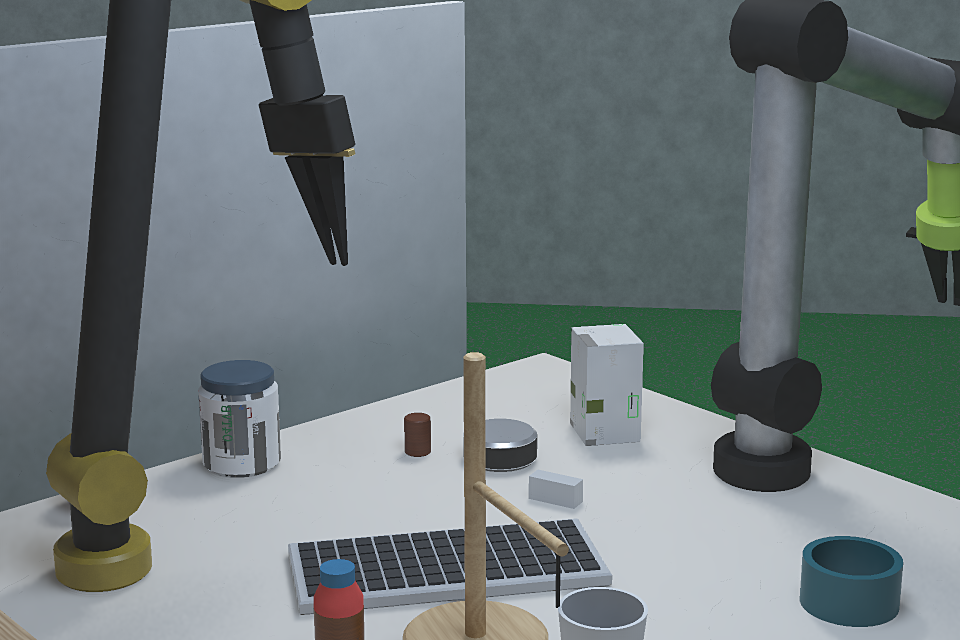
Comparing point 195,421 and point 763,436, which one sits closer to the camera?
point 763,436

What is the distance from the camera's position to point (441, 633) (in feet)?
4.671

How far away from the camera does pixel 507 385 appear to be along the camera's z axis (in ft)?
6.820

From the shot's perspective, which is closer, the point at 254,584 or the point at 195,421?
the point at 254,584

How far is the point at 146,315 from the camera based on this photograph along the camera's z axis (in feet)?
6.496

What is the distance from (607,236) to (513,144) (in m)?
0.395

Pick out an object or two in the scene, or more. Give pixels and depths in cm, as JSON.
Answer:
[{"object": "cylinder", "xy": [417, 434], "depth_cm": 183.9}, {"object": "box", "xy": [606, 384], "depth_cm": 186.0}]

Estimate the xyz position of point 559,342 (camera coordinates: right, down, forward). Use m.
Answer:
(0.226, 0.064, 4.527)

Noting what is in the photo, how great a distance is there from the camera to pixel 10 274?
6.061 feet

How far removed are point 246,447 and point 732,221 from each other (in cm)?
315.2

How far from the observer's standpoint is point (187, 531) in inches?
65.35

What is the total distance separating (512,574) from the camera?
1.527 m

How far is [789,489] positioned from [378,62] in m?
0.803

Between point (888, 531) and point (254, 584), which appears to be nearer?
point (254, 584)

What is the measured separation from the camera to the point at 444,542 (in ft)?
5.230

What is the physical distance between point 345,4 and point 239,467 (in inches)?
121.36

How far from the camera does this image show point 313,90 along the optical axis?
1.571 meters

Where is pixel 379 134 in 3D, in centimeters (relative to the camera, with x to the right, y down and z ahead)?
(-13.6, -25.1, 215.5)
